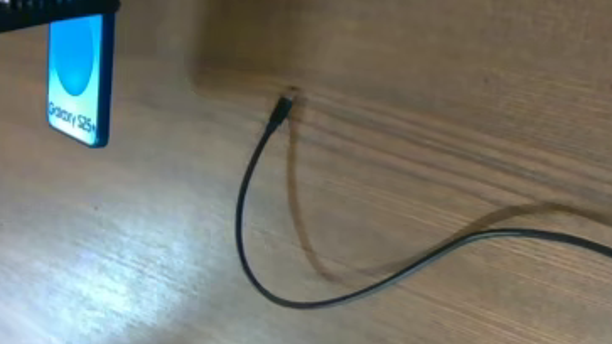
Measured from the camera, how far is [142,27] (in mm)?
446

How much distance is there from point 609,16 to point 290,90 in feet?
0.657

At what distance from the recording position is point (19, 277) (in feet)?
1.767

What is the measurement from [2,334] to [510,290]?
488 millimetres

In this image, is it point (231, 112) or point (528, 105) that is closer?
point (528, 105)

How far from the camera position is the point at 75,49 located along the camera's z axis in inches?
14.13

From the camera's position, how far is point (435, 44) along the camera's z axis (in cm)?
32.2

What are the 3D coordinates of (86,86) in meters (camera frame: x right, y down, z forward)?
(-0.133, -0.052, 0.353)

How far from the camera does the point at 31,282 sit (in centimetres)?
53.0

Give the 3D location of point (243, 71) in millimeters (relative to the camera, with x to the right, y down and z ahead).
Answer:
(-43, -71, 396)

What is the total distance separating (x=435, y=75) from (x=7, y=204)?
1.403 ft

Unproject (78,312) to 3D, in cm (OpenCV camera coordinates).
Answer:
(-19.6, 12.3, 49.7)

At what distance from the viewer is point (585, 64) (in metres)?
0.278

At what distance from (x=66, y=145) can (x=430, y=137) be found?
329 millimetres

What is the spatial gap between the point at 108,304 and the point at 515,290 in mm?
335

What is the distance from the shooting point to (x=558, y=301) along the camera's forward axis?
0.947 feet

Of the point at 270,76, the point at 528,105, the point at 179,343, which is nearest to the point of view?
the point at 528,105

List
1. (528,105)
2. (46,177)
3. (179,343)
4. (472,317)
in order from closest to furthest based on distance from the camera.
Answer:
(528,105)
(472,317)
(179,343)
(46,177)

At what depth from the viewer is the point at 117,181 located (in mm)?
466

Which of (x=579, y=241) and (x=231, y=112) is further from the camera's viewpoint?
(x=231, y=112)

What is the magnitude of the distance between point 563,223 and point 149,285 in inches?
12.52

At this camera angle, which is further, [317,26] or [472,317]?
[317,26]

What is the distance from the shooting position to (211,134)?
1.353ft
